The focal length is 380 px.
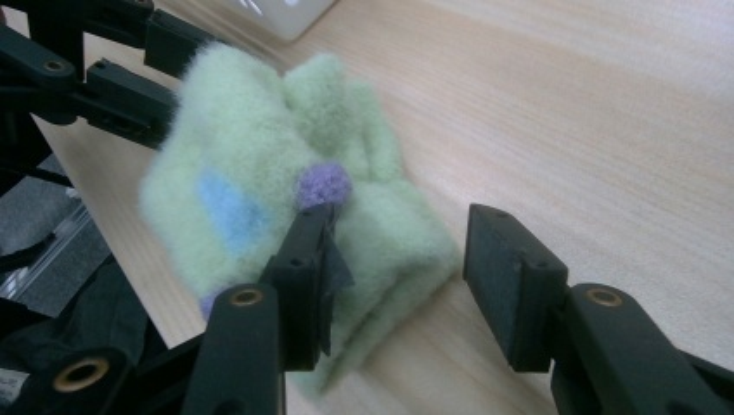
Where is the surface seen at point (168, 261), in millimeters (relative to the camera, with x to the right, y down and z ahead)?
(-89, 25, 169)

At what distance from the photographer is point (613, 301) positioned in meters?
0.065

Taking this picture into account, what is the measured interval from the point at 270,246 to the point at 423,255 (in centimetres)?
3.8

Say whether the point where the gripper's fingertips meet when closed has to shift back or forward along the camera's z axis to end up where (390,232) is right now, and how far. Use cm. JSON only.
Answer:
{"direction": "back", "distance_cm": 1.8}

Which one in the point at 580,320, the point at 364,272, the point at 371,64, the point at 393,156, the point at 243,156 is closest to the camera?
the point at 580,320

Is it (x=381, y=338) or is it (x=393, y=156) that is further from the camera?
(x=393, y=156)

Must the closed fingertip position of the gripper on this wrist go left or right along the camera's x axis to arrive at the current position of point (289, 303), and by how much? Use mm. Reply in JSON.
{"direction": "left", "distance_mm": 23}

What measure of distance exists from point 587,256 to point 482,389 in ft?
0.166

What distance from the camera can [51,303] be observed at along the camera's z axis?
1128mm

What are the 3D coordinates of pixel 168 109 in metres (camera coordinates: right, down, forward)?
(-0.061, -0.030, 0.116)

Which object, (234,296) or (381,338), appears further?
(381,338)

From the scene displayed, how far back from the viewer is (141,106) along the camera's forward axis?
0.395ft

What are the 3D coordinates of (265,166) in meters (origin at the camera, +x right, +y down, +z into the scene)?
(-0.029, -0.012, 0.107)

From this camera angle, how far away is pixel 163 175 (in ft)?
0.400

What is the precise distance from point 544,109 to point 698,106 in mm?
45

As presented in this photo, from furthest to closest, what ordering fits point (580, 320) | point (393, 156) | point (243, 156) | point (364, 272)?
1. point (393, 156)
2. point (243, 156)
3. point (364, 272)
4. point (580, 320)

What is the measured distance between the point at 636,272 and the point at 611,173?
32mm

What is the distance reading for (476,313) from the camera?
0.117 m

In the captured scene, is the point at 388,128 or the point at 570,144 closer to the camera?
the point at 570,144

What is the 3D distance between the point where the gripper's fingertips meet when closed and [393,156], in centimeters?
3.6

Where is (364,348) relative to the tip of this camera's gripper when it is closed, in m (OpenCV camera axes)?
(-0.009, 0.036, 0.001)

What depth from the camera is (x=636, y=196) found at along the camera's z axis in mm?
115

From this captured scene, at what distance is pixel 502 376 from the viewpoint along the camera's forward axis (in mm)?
108

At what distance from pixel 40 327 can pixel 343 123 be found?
352mm

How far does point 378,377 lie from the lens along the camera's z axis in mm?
119

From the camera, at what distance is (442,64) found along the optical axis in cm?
16.1

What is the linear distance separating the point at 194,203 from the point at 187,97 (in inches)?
1.27
